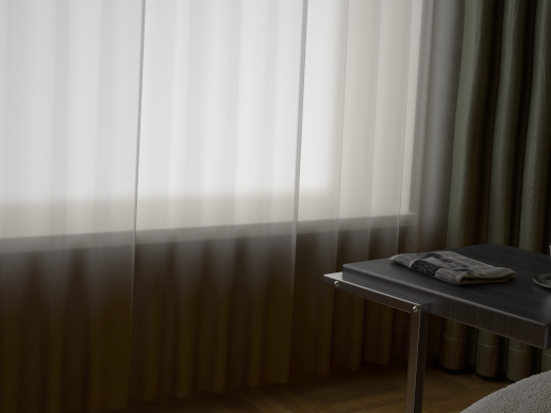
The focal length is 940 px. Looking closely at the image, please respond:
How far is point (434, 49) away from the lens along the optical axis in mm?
2707

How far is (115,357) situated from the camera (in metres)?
2.39

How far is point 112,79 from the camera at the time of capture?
7.40 feet

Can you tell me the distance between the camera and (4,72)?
7.07ft

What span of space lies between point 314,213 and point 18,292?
83 centimetres

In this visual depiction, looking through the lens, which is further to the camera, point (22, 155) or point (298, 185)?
point (298, 185)

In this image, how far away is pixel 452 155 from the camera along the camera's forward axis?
2836 millimetres

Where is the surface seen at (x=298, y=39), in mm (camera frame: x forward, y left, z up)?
(2487, -61, 443)

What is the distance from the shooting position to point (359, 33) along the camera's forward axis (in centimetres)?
262

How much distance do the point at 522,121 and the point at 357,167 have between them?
0.52 meters

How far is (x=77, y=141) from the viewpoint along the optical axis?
2279 mm

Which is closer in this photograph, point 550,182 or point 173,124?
point 173,124

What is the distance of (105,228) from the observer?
2.30m

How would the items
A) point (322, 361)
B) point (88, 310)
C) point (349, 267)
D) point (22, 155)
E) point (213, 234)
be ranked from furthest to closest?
point (322, 361) > point (213, 234) > point (88, 310) > point (22, 155) > point (349, 267)

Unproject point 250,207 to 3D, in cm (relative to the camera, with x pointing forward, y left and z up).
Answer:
(254, 7, 0)

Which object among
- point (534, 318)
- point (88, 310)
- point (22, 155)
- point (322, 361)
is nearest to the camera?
point (534, 318)

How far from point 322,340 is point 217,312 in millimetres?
352

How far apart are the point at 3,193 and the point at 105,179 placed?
9.2 inches

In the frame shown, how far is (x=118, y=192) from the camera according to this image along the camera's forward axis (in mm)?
2321

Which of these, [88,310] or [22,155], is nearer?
[22,155]

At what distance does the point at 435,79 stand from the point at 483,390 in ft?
3.03

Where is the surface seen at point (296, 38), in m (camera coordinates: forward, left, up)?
(2.49, -0.06, 0.45)

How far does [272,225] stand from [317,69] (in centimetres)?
44
